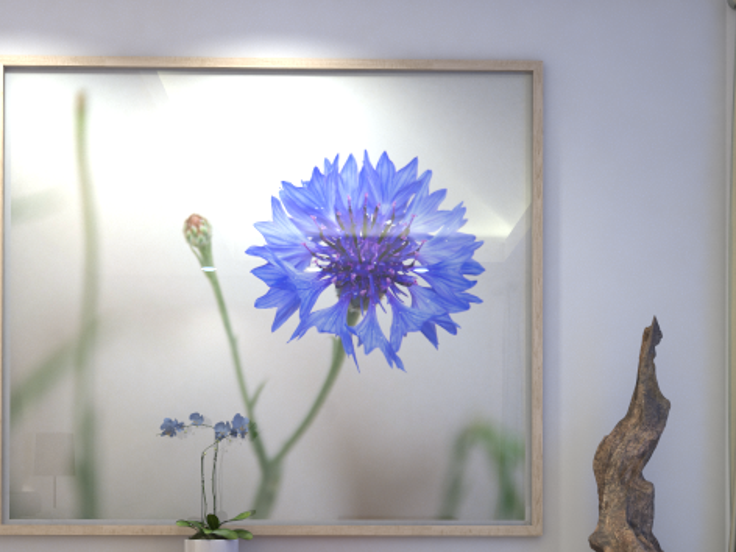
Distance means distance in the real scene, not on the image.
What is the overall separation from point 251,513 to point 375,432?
452 mm

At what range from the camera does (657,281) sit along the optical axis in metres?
4.31

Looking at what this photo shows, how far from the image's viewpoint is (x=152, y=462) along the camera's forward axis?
4191 mm

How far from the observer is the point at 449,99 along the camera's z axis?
4.37m

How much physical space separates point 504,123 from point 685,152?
0.57m

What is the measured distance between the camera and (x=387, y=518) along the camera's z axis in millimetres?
4181

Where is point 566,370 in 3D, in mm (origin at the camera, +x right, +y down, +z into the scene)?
(615, 291, 4266)

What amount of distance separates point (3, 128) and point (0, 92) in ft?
0.35

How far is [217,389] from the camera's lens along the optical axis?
13.9 ft

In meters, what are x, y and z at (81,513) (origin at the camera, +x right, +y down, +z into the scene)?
(-0.87, 0.72, 4.16)

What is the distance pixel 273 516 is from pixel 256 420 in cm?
30

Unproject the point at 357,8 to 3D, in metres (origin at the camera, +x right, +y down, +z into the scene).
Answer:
(-0.03, -0.82, 4.41)

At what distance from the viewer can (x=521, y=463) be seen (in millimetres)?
4212

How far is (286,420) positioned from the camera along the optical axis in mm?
4216

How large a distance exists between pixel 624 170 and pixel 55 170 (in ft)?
5.75

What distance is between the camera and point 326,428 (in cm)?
421

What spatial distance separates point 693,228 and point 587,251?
0.34 m

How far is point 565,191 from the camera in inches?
171
